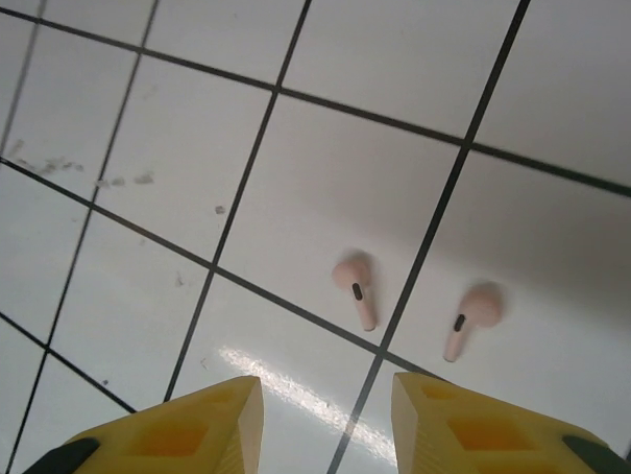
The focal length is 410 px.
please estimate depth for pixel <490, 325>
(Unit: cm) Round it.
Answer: Roughly 17 cm
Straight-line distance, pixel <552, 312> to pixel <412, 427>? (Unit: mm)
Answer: Roughly 119 mm
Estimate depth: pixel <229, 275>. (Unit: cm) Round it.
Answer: Roughly 22 cm
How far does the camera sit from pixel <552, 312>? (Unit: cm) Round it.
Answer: Roughly 16 cm
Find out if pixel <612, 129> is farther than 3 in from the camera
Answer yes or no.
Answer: Yes
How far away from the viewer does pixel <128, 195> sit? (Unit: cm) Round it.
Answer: Roughly 25 cm
